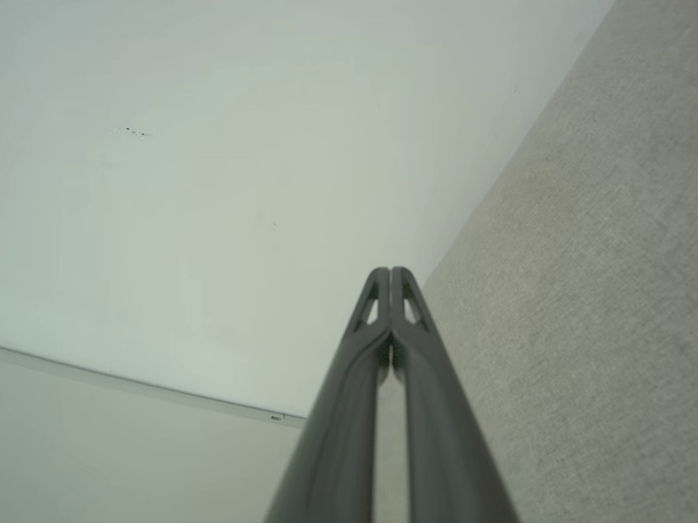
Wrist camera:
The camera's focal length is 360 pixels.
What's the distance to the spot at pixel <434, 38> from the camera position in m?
0.47 m
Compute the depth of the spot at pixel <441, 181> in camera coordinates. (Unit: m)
0.58 m
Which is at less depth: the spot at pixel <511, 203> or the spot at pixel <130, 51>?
the spot at pixel <511, 203>
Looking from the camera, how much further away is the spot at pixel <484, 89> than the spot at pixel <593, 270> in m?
0.30 m
